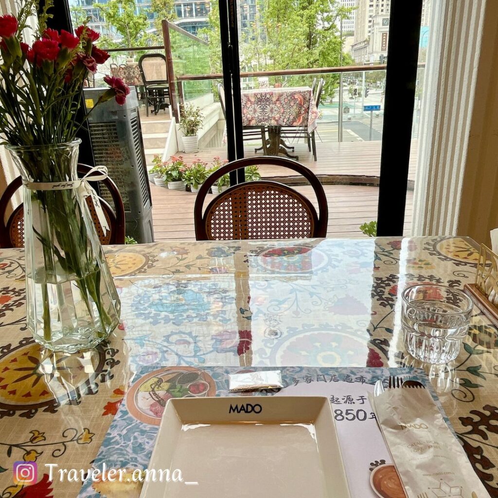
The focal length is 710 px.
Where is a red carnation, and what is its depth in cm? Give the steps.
Pixel: (118, 88)
Edges: (108, 76), (125, 100)
Apparent size = sqrt((125 - 108)^2 + (100 - 76)^2) = 29 px
Real size: about 3.6 cm
Depth = focal length * real size / apparent size = 710 * 3.6 / 29 = 88.1 cm
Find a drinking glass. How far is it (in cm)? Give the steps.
Pixel: (434, 322)
Edges: (434, 364), (435, 285)
Apparent size = sqrt((435 - 434)^2 + (364 - 285)^2) = 79 px
Real size: about 9.8 cm
Depth = focal length * real size / apparent size = 710 * 9.8 / 79 = 88.1 cm
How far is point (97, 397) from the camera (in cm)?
81.0
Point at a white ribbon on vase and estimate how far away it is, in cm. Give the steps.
Pixel: (81, 189)
Edges: (23, 181), (98, 196)
Apparent size = sqrt((98 - 23)^2 + (196 - 181)^2) = 76 px
Real size: about 9.3 cm
Depth = focal length * real size / apparent size = 710 * 9.3 / 76 = 86.9 cm
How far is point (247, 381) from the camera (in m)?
0.82
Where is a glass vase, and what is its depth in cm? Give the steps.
Pixel: (63, 255)
Edges: (43, 146), (80, 349)
Apparent size = sqrt((80 - 43)^2 + (349 - 146)^2) = 206 px
Real size: about 25.1 cm
Depth = focal length * real size / apparent size = 710 * 25.1 / 206 = 86.5 cm
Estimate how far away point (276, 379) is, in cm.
81.8
